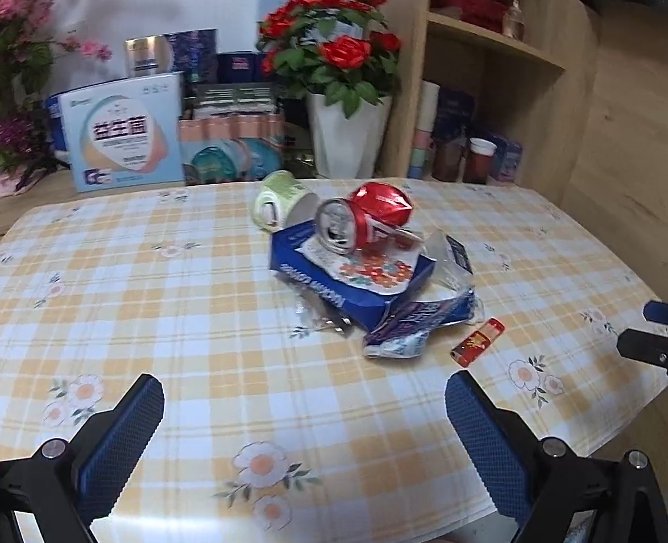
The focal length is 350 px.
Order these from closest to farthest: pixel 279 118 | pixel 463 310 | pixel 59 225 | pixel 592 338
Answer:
1. pixel 463 310
2. pixel 592 338
3. pixel 59 225
4. pixel 279 118

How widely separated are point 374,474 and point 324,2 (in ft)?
2.064

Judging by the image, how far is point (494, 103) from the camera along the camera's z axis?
0.893m

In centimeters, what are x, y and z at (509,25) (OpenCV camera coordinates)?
(44.3, -59.1, 61.5)

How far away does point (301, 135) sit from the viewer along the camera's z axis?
0.861 m

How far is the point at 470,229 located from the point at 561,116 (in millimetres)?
483

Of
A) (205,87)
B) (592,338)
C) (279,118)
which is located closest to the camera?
(592,338)

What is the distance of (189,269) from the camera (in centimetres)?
39.7

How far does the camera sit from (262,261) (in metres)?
0.423

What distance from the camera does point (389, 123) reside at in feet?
2.300

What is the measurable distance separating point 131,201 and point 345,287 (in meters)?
0.445

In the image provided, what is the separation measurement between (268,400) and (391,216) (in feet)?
0.719

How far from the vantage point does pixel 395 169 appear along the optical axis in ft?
2.316

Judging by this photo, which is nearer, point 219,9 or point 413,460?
point 413,460

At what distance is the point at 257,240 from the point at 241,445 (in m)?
0.287

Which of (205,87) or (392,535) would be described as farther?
(205,87)

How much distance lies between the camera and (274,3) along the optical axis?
2.145 ft

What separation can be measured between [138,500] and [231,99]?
29.12 inches

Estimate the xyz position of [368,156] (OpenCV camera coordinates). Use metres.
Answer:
(0.073, -0.236, 0.694)

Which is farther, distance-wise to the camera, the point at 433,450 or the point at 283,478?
the point at 433,450

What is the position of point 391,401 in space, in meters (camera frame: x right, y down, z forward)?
(0.050, 0.110, 0.282)

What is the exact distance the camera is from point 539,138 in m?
0.762

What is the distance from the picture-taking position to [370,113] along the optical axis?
62.1 cm
